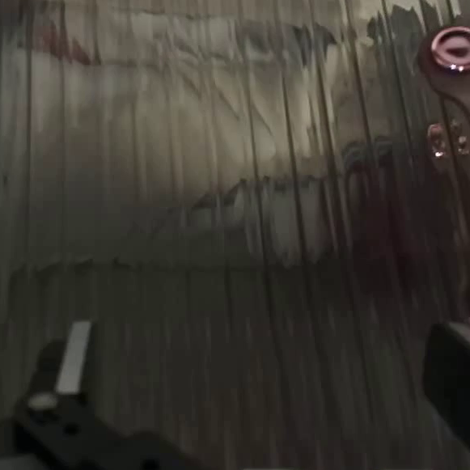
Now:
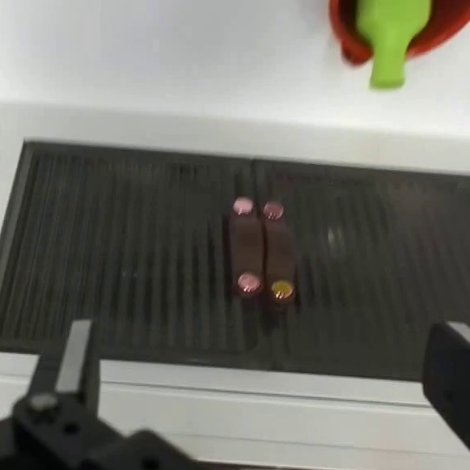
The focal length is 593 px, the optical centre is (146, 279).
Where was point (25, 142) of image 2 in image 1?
out of view
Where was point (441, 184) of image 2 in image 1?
out of view
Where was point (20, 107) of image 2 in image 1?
out of view
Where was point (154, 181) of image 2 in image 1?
out of view
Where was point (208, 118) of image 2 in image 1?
out of view
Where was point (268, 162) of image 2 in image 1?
out of view
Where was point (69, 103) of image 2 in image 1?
out of view
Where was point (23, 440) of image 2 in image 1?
on the gripper
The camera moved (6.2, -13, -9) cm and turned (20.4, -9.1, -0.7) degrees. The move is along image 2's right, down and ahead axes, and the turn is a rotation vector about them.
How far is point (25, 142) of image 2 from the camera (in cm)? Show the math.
Match in image 1: out of view, so can't triangulate
Depth ≈ 49.8 cm
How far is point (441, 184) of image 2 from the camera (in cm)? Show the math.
Match in image 1: out of view, so can't triangulate
Depth ≈ 49.2 cm
